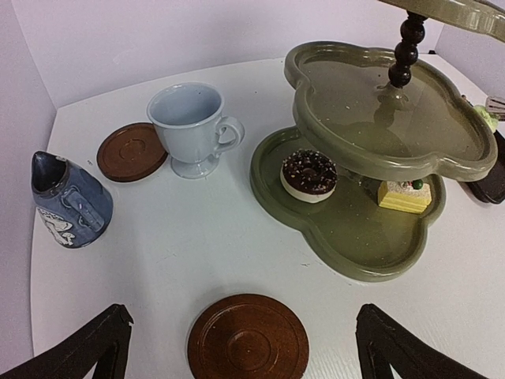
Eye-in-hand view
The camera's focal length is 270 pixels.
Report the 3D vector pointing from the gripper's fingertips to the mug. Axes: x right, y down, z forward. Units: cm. [-5.4, -11.1, 16.7]
